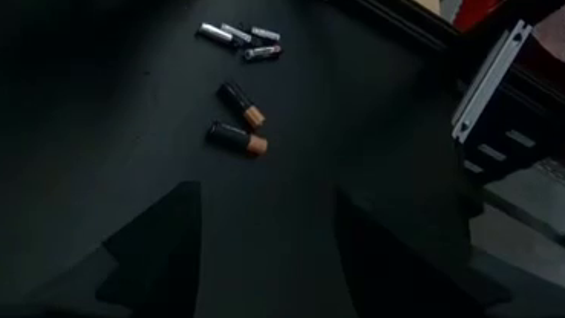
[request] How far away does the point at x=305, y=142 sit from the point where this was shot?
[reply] Roughly 46.6 cm
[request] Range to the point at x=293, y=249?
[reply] Roughly 40.6 cm
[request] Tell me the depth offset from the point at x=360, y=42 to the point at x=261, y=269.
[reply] Roughly -20.8 cm
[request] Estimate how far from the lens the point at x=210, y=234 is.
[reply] Roughly 37.1 cm
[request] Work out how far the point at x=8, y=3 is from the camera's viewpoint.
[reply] Roughly 35.9 cm
